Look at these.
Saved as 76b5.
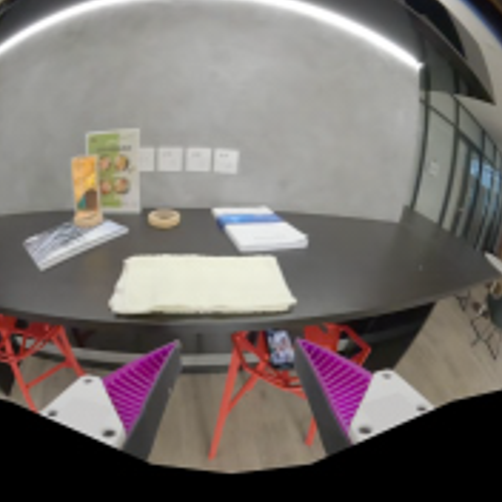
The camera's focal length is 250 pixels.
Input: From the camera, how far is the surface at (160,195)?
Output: 87 cm
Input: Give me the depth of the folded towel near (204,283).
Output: 49 cm
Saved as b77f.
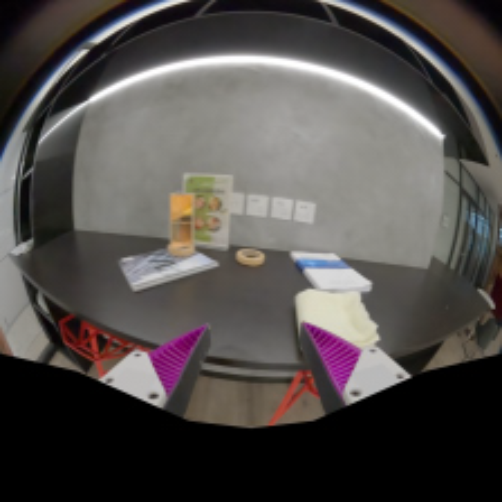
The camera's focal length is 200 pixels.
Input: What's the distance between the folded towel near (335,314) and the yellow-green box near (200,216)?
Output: 62 cm
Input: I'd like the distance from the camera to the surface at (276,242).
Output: 86 cm
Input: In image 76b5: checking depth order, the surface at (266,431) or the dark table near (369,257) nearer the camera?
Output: The dark table near (369,257)
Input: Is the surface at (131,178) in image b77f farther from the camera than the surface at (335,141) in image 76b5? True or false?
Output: False
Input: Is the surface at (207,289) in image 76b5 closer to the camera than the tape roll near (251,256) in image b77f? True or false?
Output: True
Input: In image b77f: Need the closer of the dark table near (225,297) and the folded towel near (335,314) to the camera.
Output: The folded towel
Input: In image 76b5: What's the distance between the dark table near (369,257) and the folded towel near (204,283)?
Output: 53 cm
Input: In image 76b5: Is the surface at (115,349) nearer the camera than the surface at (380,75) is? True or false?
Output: False
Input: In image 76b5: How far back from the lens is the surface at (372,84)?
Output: 83 cm
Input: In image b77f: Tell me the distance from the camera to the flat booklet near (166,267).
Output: 58 cm
